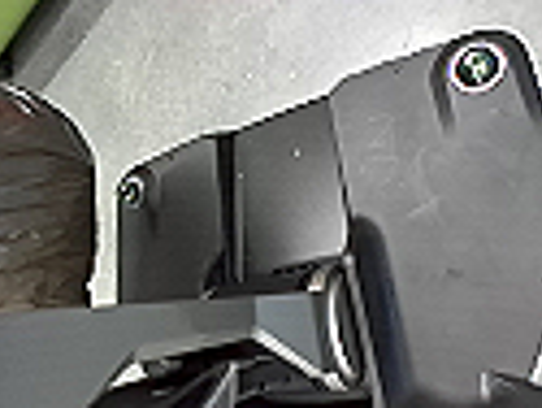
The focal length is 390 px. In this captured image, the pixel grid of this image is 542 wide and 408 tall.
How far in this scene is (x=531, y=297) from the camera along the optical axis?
347mm

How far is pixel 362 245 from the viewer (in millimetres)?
437

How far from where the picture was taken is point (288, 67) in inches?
33.47

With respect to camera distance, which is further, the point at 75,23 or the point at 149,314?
the point at 75,23

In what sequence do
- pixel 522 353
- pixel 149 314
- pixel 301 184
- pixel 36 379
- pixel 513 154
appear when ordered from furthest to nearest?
1. pixel 301 184
2. pixel 513 154
3. pixel 522 353
4. pixel 149 314
5. pixel 36 379

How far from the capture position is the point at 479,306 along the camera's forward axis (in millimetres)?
369

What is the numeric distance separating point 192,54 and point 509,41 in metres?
0.780

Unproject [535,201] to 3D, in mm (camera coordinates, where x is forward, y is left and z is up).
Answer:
(358, -257, 2)

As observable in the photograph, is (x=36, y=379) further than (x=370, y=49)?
No

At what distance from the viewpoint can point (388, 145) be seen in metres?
0.448

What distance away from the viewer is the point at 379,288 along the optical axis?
415 mm

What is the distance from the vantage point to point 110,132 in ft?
3.772

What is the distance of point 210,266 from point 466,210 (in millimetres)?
348

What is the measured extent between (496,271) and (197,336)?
11.31 inches

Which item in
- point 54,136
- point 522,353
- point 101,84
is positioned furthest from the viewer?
point 101,84

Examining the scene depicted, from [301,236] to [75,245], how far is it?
10.37 inches

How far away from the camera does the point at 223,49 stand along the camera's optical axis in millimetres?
949

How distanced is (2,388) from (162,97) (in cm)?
95.0

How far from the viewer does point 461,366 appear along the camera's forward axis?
36.7cm

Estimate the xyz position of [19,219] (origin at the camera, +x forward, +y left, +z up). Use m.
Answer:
(0.389, 0.233, -0.014)

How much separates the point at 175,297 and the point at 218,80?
0.562 metres

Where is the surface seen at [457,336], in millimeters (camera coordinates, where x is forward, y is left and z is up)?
(374, -185, -132)

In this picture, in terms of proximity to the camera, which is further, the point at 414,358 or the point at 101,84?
the point at 101,84
